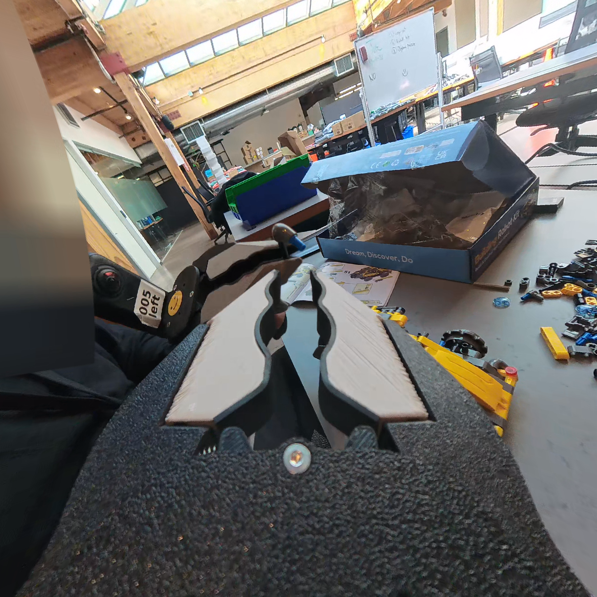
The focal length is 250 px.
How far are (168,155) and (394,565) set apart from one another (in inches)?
205.19

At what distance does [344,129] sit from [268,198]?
2997mm

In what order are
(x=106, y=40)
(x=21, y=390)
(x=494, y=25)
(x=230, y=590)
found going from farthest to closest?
(x=494, y=25), (x=106, y=40), (x=21, y=390), (x=230, y=590)

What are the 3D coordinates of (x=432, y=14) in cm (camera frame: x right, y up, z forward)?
(129.5, 273.8, 241.7)

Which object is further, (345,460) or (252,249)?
(252,249)

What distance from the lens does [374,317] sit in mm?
99

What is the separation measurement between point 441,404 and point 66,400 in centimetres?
30.8

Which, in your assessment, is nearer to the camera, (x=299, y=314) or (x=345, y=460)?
(x=345, y=460)

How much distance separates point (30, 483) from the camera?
0.617 feet

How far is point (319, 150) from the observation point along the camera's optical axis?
4.085m

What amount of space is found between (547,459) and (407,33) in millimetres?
3609

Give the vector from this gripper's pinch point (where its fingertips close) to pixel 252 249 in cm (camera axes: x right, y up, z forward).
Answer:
(-3.6, 2.4, 4.2)

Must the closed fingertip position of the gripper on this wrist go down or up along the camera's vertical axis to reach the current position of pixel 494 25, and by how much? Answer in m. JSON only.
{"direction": "up", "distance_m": 5.228}

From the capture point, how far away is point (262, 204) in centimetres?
82.8

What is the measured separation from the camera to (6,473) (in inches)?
7.11

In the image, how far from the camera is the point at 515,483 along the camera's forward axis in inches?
2.03

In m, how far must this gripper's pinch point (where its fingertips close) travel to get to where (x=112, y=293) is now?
0.156

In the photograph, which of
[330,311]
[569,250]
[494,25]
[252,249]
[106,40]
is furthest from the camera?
[494,25]

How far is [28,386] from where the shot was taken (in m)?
0.222

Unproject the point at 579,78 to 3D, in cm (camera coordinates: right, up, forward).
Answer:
(149.3, 117.1, 133.1)

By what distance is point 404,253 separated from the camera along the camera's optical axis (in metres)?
0.405

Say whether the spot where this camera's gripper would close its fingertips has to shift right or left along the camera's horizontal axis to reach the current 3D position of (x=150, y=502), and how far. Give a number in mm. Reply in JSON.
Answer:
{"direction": "left", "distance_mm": 26}

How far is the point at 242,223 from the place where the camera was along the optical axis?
3.191ft

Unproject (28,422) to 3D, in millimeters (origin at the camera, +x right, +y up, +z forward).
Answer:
(-224, -103, 207)

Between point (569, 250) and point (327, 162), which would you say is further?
point (327, 162)

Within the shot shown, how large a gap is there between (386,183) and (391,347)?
45.6 centimetres

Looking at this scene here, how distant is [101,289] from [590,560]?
35.5 centimetres
